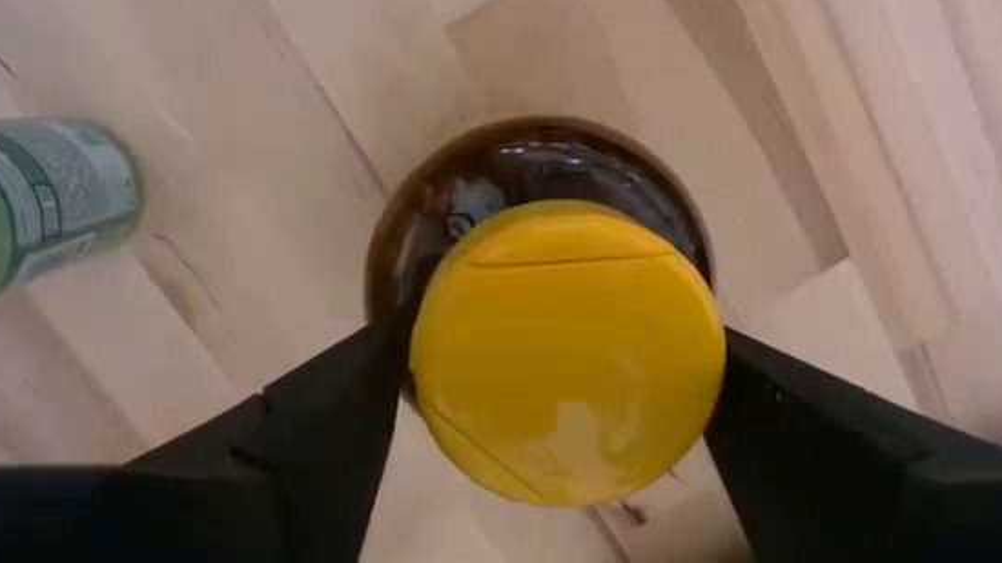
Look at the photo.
- Camera distance of the bottle at (28, 181) (mm)? Number only.
= 153
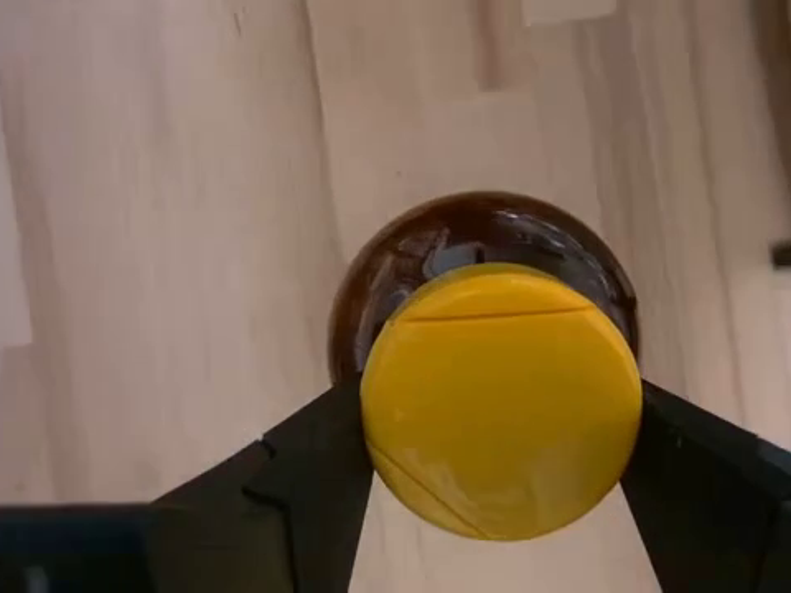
- Camera distance of the yellow cap at (501, 389) (mm)? Number only.
= 82
